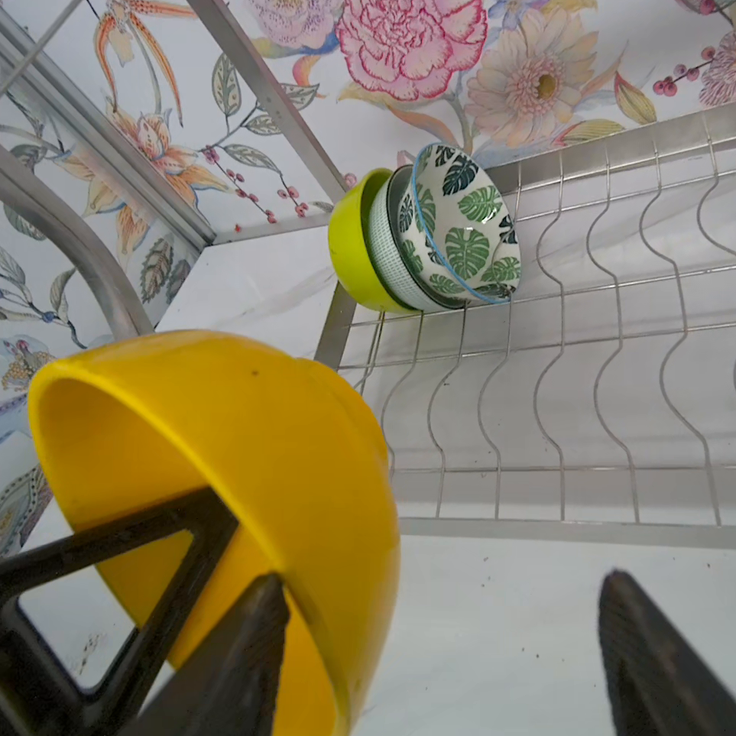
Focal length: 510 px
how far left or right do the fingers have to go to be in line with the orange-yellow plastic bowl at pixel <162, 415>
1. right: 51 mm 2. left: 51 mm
2

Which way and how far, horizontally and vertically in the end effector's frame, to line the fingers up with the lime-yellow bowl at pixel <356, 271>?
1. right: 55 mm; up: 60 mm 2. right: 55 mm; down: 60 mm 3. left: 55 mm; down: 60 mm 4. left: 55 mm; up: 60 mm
3

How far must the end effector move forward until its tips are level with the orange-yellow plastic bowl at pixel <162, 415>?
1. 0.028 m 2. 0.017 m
2

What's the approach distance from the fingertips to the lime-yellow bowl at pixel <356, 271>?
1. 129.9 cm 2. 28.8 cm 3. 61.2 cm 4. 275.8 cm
2

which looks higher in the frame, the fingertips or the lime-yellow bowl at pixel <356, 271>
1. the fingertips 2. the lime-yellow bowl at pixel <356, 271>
2

